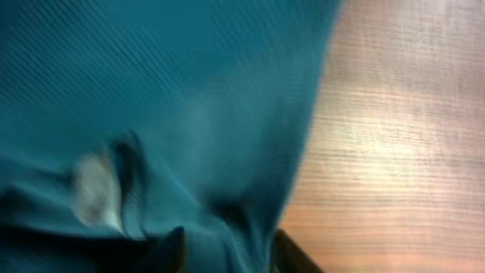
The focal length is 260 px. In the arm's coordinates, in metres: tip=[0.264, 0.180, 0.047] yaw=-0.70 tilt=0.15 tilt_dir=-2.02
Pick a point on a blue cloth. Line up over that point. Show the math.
Blue cloth: at (179, 79)
Going straight down, the gripper lands at: (229, 148)
Offset right in the image ≈ -0.023 m
Offset up in the image ≈ 0.041 m
Image right, in the arm's axes = (cos(yaw), sin(yaw)) = (cos(-0.70), sin(-0.70)) = (0.765, -0.644)
Image up, in the arm's axes = (-sin(yaw), cos(yaw)) = (0.644, 0.765)
Move = offset right * image right + offset up * image up = -0.023 * (0.765, -0.644) + 0.041 * (0.644, 0.765) = (0.009, 0.046) m
Goal = tip + move = (0.264, 0.180) + (0.009, 0.046) = (0.273, 0.226) m
Length of the move = sqrt(0.009^2 + 0.046^2) = 0.047 m
Already lined up (within 0.02 m)? 0.047 >= 0.02, so no
